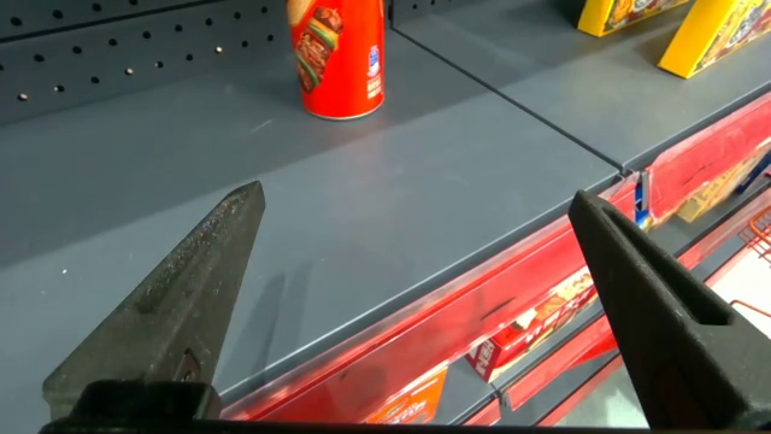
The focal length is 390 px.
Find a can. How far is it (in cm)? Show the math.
Position in the image: (339, 30)
Opposite edges: (296, 59), (382, 59)
Span in the image = 382 - 296 = 86 px
Actual span ≈ 6.6 cm
Distance from the camera = focal length · actual span / span in the image = 390 · 6.6 / 86 = 29.9 cm
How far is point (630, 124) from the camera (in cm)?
30.4
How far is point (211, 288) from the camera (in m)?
0.091
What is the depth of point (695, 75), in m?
0.356
